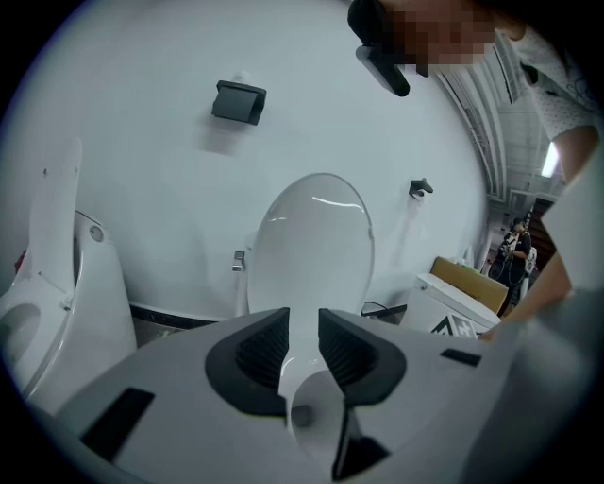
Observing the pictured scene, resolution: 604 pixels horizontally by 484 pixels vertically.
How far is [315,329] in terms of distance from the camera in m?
0.38

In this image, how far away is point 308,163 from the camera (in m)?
0.55

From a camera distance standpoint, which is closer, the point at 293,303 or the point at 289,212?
the point at 289,212

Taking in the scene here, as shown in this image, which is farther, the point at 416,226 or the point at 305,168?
the point at 416,226

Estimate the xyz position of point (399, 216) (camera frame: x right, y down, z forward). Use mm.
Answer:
(633, -161, 829)

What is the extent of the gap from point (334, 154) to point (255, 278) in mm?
600

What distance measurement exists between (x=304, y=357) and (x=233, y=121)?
0.79m

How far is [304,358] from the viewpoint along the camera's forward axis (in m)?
0.28

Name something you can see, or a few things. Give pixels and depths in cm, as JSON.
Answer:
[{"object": "lid", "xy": [311, 247], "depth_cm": 34.3}]

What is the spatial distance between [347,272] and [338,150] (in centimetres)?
53.7

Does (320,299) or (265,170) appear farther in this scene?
(265,170)

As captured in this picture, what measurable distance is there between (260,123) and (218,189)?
30.5 cm

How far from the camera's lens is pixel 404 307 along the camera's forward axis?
1.22 m

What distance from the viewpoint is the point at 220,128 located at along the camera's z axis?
1.337 feet

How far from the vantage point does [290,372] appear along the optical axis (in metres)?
0.23

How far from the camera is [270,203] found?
21.81 inches

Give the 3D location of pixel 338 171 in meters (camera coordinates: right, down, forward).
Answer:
(0.159, -0.321, 0.605)

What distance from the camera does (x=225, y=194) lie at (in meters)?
0.49
